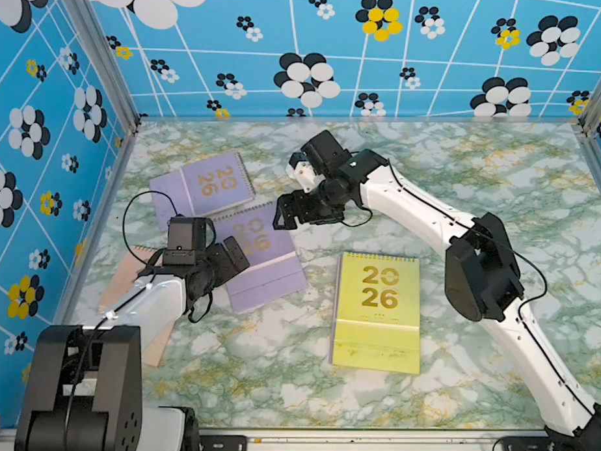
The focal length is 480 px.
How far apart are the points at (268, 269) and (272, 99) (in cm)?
45.4
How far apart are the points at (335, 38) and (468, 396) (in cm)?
76.9
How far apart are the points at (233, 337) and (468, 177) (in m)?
0.623
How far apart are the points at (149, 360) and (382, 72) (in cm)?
79.0
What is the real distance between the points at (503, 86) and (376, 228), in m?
0.492
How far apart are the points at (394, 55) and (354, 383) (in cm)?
70.2
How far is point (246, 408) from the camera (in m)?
0.806
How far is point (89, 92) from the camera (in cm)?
108.4
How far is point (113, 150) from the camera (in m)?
1.199
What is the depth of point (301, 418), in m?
0.796
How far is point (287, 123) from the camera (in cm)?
123.0
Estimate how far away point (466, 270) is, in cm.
61.1
